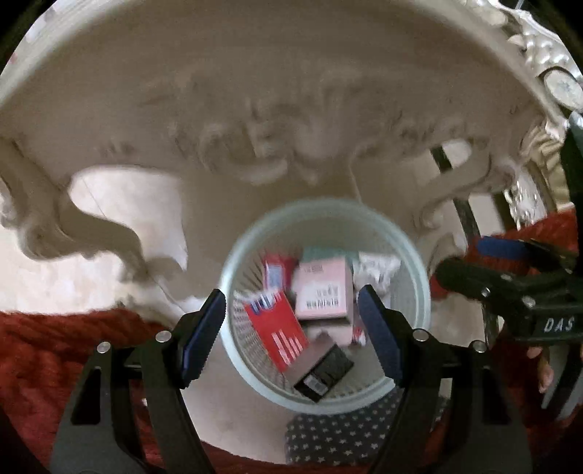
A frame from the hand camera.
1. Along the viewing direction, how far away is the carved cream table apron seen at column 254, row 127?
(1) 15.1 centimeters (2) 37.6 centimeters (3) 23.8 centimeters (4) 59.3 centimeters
(1)
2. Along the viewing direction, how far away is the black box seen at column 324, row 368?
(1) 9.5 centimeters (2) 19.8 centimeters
(2)
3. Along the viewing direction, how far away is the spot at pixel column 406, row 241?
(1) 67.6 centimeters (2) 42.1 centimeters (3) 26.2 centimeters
(3)
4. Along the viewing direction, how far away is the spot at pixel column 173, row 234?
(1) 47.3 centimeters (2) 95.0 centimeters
(1)
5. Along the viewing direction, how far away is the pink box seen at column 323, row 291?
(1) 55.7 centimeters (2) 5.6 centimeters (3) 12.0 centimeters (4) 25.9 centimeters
(4)
